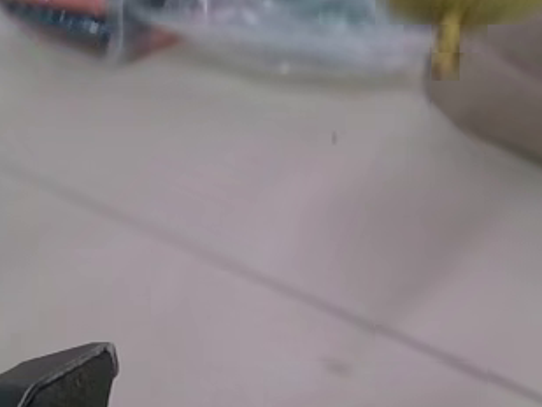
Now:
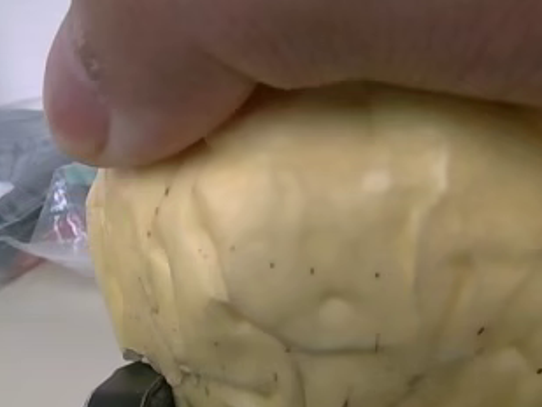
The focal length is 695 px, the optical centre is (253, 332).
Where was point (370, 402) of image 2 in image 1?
out of view
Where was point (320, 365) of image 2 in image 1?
out of view
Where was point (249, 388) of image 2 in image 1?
out of view
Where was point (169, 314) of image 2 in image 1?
out of view
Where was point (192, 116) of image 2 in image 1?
out of view
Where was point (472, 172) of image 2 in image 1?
out of view
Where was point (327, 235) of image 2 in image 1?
out of view
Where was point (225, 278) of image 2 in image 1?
out of view
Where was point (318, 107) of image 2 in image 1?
out of view
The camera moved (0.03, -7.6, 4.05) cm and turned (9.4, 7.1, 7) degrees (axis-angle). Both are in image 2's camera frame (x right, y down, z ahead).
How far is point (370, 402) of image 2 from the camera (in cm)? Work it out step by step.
Same point in image 1: out of view, so can't triangulate
Depth by eye ≈ 6.7 cm
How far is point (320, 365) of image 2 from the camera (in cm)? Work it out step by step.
Same point in image 1: out of view, so can't triangulate
Depth by eye ≈ 6.7 cm
